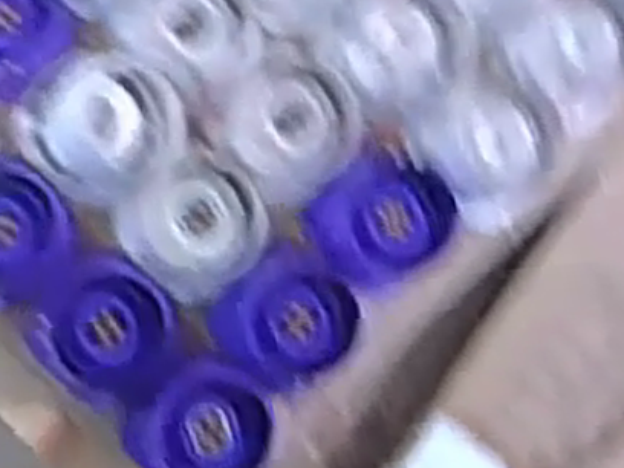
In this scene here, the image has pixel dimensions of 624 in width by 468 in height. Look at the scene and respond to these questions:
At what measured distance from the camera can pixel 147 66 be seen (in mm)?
1179

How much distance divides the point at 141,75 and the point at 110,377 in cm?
29.6

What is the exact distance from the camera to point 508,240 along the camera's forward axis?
1281 millimetres

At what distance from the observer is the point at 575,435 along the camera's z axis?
51.13 inches

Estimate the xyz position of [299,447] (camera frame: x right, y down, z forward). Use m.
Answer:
(-0.017, 0.224, 1.316)

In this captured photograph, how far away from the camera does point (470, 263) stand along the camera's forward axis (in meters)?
1.294

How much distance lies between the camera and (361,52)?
48.50 inches

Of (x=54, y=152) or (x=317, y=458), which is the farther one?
(x=317, y=458)

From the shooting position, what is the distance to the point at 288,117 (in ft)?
3.970

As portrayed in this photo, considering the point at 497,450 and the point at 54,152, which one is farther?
the point at 497,450

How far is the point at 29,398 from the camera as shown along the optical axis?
1201 millimetres

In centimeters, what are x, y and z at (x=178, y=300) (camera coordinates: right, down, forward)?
(-13.2, 6.6, 119.1)

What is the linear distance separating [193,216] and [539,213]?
0.351 meters

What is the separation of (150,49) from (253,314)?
0.919ft

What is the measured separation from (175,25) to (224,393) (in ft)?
1.192

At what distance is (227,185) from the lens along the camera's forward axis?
1191 mm

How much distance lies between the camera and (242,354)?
1197mm

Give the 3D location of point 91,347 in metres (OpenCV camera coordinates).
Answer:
(-0.213, 0.111, 1.159)

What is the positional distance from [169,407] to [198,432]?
0.116 ft

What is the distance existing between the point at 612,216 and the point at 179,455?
0.504 meters
